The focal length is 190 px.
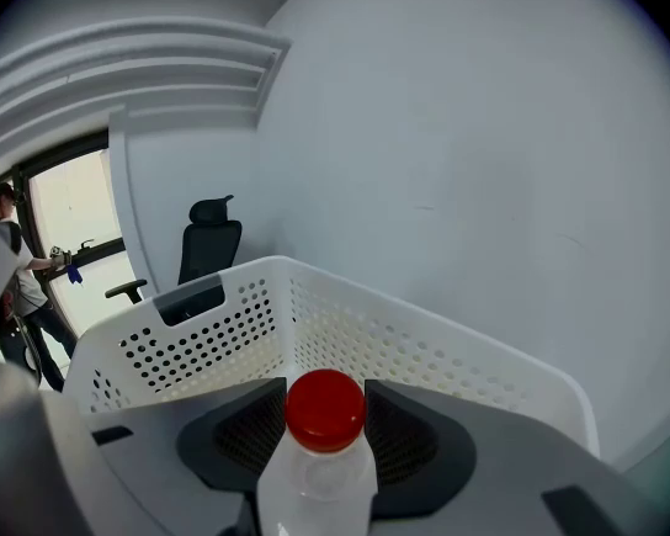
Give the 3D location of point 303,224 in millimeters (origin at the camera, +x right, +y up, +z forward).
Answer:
(-199, 277, 1179)

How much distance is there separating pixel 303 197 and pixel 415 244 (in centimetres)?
73.4

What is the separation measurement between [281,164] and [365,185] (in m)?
0.744

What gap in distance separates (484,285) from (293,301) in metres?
0.612

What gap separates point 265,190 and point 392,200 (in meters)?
1.158

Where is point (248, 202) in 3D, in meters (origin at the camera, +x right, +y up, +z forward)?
(-0.759, 0.589, 1.533)

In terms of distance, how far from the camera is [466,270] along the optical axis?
1.861ft

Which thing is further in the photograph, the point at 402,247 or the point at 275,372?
the point at 402,247

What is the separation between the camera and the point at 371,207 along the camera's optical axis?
79.2 cm

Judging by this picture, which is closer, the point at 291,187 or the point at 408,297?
the point at 408,297

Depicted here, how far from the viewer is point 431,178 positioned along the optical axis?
58.2 centimetres

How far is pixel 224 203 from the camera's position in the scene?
101.2 cm

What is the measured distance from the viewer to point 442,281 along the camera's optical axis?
634 mm

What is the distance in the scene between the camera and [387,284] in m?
0.815

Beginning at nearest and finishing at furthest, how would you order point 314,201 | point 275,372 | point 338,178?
point 275,372 → point 338,178 → point 314,201

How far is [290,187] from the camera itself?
1187mm

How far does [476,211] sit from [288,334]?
633 millimetres

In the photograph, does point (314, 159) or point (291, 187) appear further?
point (291, 187)

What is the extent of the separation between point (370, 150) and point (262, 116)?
1133mm

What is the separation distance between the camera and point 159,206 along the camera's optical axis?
106.8 cm

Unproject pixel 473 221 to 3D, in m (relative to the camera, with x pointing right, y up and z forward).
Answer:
(0.438, 0.155, 0.520)

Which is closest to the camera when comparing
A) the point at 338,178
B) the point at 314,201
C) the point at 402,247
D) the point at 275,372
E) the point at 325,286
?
the point at 325,286

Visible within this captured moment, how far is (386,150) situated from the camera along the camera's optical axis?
673 millimetres
